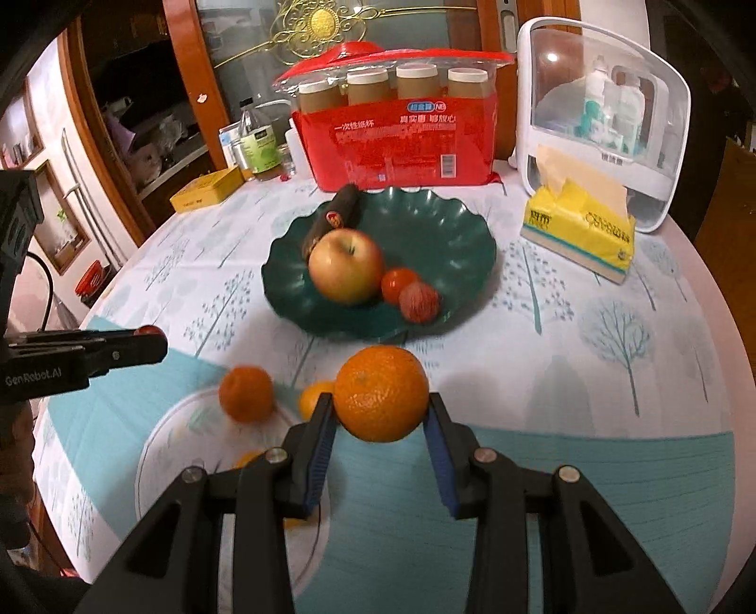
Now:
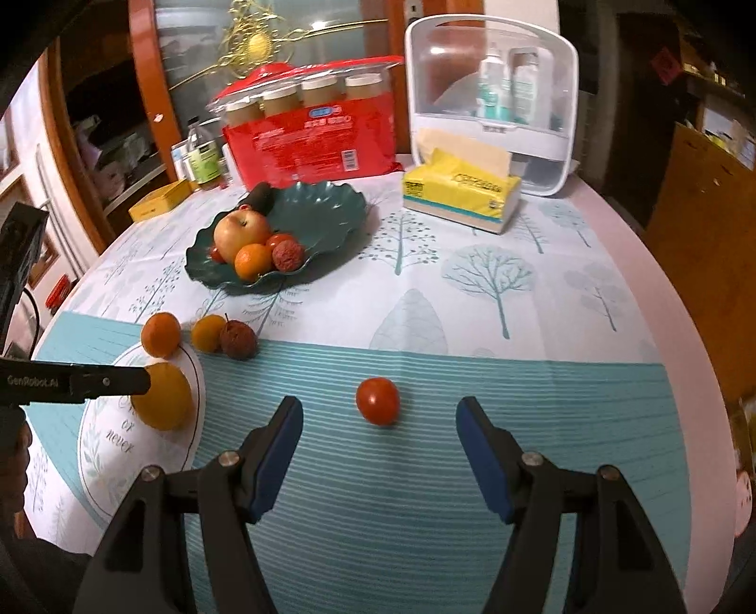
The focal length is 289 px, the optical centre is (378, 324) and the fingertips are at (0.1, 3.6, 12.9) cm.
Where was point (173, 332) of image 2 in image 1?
[265, 393]
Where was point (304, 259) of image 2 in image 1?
[441, 309]
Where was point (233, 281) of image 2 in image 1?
[347, 331]
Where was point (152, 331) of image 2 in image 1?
[237, 390]
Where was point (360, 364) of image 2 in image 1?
[517, 448]
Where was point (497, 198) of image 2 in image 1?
[626, 248]
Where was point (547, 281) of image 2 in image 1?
[662, 345]
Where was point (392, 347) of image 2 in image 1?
[546, 429]
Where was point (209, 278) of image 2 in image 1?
[301, 314]
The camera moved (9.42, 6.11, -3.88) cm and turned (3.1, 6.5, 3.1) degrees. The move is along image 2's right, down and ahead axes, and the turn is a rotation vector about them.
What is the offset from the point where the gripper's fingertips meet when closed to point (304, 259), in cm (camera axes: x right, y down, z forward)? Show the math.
Match in image 1: (441, 309)
Lens distortion: small
With the camera's turn undone = (441, 309) rotated by (-3.1, -6.5, -3.1) degrees = (407, 322)
Parallax in x = 407 - 304 = 103 px
Pixels from centre = 407 - 378 = 29 px
Depth = (focal length * move right - pixels from centre * move ahead) / parallax = (289 * 9.42 - 29 * (-3.88)) / 103 = (2722.38 - (-112.52)) / 103 = 2834.9 / 103 = 27.5 cm
Right of the camera ≈ -7.4 cm
Down from the camera ≈ -6.5 cm
Offset = (right, down, depth) - fingertips = (-7.4, -6.5, 27.5) - (0.1, 3.6, 12.9) = (-7.5, -10.1, 14.6) cm
Would the fingertips close on that exact spot? no
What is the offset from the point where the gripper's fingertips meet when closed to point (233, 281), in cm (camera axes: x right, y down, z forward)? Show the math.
Match in image 1: (347, 331)
Lens distortion: too large to triangulate
Depth by eye ≈ 27.3 cm
Right of the camera ≈ -15.2 cm
Down from the camera ≈ -4.6 cm
Offset = (right, down, depth) - fingertips = (-15.2, -4.6, 27.3) - (0.1, 3.6, 12.9) = (-15.3, -8.2, 14.4) cm
Would the fingertips close on that exact spot? no
